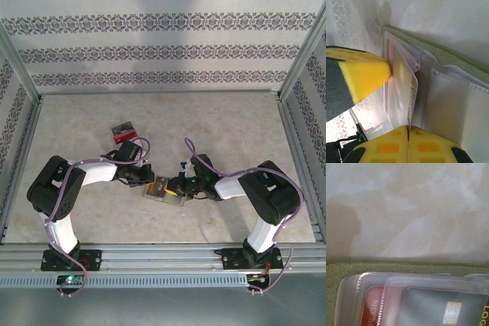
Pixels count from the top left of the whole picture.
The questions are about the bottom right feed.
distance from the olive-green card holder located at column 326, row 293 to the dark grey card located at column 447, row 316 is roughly 2.2 in
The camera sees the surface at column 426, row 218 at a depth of 4.2 in.
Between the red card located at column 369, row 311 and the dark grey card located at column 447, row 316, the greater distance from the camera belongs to the dark grey card.
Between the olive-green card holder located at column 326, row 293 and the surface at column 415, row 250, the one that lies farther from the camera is the surface at column 415, row 250.
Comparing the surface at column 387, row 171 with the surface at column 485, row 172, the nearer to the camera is the surface at column 387, row 171.
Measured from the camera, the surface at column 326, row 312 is 3.0 in away.
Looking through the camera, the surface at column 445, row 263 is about 4.7 in away.
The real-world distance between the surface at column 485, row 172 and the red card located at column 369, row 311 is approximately 3.9 in.
